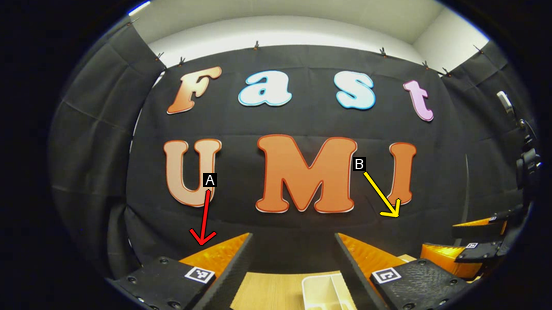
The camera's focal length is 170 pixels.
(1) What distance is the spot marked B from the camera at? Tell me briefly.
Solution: Looks like 55 cm.
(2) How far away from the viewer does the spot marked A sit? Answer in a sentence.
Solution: The camera is 62 cm from the spot marked A.
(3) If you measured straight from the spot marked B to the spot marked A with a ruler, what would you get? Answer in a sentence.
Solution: It's about 92 cm.
